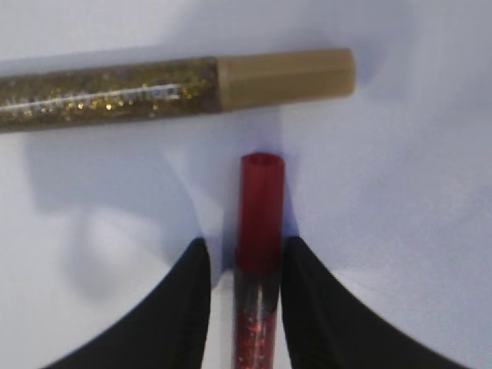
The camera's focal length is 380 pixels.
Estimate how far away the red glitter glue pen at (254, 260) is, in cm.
11.0
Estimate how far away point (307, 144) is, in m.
0.107
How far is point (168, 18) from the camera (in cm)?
9.5
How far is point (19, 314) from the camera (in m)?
0.130
